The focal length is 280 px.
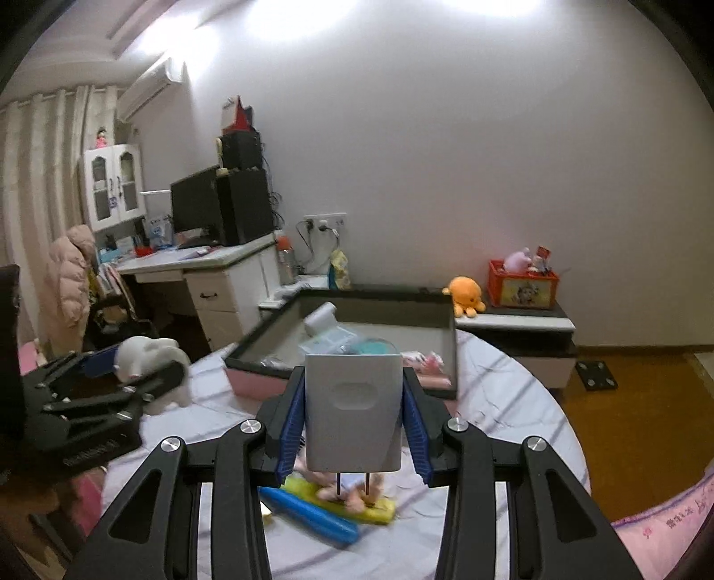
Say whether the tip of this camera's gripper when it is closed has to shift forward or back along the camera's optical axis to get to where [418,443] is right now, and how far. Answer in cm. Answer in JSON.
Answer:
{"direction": "back", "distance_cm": 5.4}

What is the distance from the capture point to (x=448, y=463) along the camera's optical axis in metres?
0.064

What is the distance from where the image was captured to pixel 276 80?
1.125 m

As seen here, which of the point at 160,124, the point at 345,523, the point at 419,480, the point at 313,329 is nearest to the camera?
the point at 345,523

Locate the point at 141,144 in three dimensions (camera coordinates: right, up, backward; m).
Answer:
(-1.850, 1.423, -1.564)

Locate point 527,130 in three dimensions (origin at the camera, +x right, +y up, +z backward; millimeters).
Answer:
(837, 837, -911)

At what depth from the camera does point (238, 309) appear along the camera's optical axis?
1170mm

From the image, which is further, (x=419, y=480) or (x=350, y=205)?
(x=350, y=205)

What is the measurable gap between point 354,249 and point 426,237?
1.283 ft

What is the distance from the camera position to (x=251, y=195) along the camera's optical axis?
4.085 feet

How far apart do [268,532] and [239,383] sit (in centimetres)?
19.6

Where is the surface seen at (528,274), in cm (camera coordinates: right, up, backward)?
(79.4, 14.2, -104.7)

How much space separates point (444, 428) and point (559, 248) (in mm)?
1499

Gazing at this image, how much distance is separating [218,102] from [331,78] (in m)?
0.793

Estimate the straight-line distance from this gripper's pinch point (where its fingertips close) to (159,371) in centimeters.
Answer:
12.1

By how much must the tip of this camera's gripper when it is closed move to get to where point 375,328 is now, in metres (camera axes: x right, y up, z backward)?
(0.039, -0.002, -0.333)

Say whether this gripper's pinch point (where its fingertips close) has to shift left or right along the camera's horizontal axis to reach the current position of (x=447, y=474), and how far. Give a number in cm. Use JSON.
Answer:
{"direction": "right", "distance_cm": 2.5}

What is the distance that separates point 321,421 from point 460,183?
1.328m

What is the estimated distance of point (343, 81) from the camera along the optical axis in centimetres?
105.6

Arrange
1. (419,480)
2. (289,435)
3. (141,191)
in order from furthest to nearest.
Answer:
(141,191) → (419,480) → (289,435)

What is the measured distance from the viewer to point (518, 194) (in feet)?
3.505

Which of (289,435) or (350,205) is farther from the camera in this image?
(350,205)

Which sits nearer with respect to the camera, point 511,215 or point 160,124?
point 511,215

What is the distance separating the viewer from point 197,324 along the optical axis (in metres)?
2.143

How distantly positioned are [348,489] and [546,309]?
4.094ft

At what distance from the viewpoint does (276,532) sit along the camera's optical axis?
0.547ft

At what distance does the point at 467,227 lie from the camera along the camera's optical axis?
1223 mm
